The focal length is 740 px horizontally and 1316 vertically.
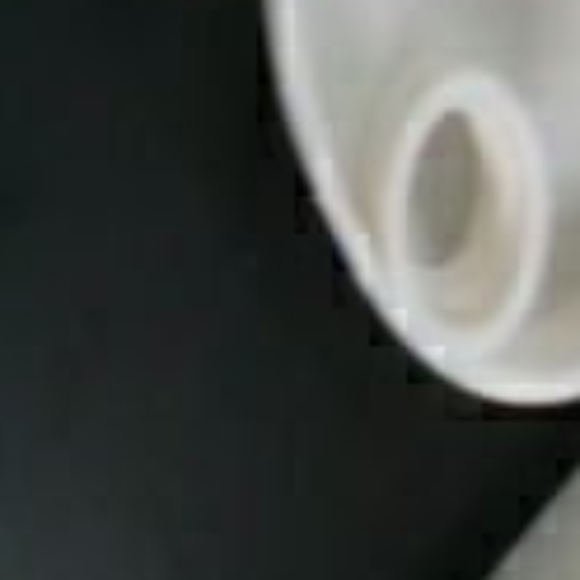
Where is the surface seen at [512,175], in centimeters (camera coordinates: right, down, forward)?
(4.4, -1.3, 14.3)

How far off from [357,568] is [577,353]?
6.1 cm

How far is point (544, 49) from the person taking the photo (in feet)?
0.518

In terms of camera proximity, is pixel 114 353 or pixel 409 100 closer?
pixel 409 100

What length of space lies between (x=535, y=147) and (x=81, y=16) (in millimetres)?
92

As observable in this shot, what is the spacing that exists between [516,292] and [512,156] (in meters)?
0.015

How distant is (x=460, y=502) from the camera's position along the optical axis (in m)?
0.179

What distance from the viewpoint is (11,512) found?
167 millimetres

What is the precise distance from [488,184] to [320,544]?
0.206ft

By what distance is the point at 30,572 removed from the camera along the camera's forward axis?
17.0 cm

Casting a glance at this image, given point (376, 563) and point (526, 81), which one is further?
point (376, 563)

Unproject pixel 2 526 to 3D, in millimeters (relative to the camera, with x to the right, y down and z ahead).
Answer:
(-63, 29, 168)

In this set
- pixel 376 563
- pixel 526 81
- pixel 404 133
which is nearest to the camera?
pixel 404 133

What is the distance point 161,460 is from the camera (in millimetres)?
169

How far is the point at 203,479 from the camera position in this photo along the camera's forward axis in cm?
17.1

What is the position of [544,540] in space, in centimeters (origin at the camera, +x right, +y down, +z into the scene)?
(6.2, 3.4, 17.6)

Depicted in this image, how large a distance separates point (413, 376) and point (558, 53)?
0.052 m

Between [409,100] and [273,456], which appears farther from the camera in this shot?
[273,456]

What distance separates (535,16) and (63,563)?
0.410ft

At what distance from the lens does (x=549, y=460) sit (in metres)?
0.180

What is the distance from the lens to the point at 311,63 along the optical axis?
144mm

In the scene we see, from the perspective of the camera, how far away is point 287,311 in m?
0.167

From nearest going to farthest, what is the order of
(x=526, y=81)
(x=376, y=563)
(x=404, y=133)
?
(x=404, y=133), (x=526, y=81), (x=376, y=563)
